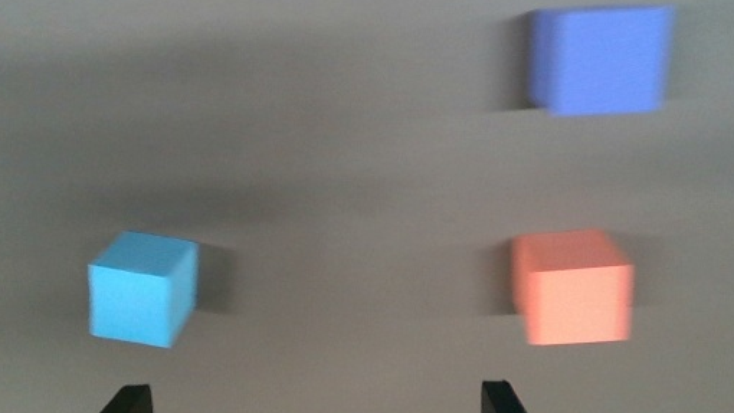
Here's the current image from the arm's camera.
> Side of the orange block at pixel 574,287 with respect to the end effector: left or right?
Right.
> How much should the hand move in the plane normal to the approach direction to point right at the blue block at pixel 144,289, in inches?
Left: 5.4 in / down: 1.6 in.
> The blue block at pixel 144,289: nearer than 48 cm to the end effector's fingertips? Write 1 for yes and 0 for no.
1
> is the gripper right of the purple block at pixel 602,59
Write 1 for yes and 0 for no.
0
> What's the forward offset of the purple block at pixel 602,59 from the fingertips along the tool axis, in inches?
~6.9 in.
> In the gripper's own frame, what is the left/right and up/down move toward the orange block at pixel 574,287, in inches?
Right: 6.4 in / down: 1.2 in.
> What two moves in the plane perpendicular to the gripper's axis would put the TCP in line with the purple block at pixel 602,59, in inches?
Right: 6.2 in / up: 4.6 in.
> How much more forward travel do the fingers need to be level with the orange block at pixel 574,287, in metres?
~0.211 m.
